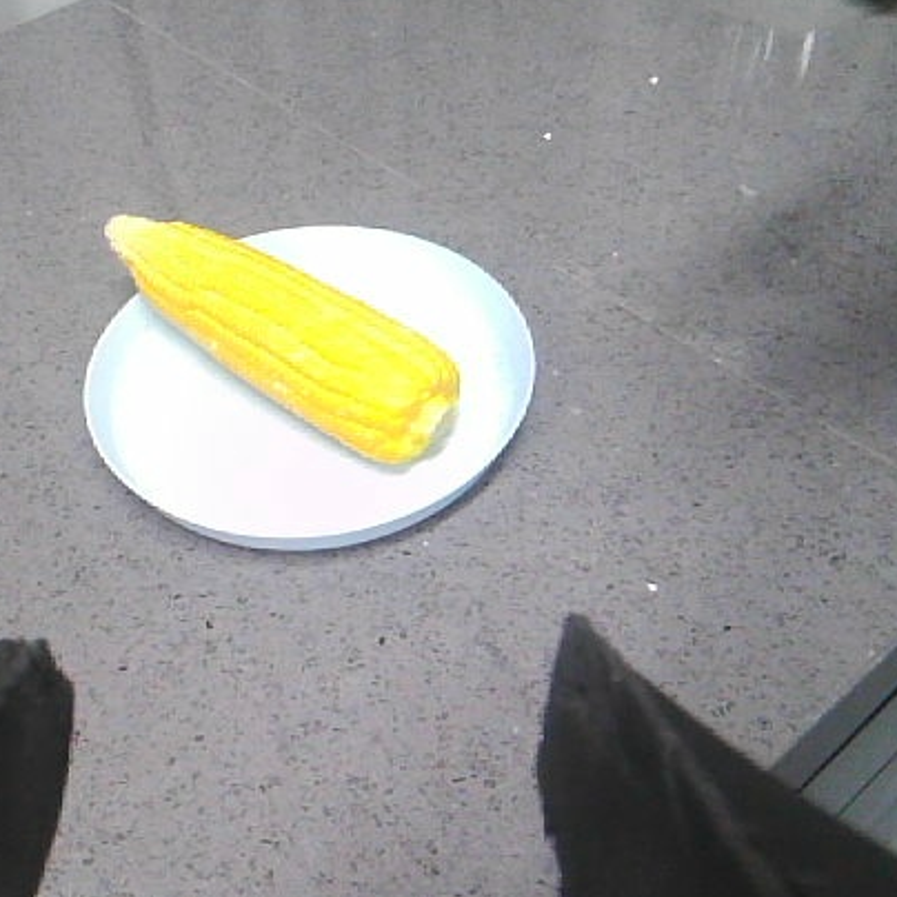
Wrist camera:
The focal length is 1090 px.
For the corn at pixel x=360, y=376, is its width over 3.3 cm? yep
